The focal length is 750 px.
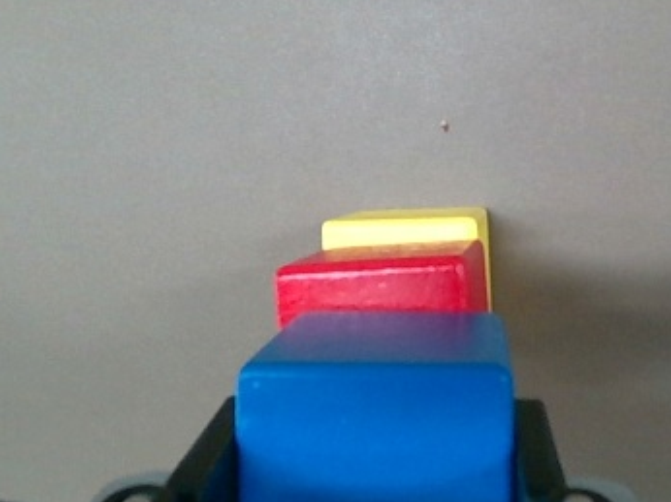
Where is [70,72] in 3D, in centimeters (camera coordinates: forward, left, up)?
(31.6, 10.7, 7.4)

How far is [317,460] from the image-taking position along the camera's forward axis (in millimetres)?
138

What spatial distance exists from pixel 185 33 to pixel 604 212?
0.580 feet

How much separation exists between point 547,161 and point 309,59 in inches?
3.91

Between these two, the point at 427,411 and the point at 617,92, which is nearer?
the point at 427,411

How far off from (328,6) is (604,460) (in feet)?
0.656

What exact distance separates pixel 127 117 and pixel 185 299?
3.03 inches

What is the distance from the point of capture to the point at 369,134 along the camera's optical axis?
11.22 inches

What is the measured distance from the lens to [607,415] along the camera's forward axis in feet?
0.900

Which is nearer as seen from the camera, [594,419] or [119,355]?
[594,419]

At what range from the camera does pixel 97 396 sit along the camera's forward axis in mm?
330

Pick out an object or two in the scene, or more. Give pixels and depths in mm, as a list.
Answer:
- blue cube (373, 464): 136 mm
- red cube (377, 282): 191 mm

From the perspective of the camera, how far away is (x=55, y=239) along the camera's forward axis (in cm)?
32.7

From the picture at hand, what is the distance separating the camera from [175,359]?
1.046 ft

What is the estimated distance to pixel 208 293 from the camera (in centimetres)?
31.1

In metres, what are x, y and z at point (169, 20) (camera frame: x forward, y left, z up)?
(0.301, 0.066, 0.092)

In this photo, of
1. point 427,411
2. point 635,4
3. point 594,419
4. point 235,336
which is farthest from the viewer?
point 235,336

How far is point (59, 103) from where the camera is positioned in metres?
0.319
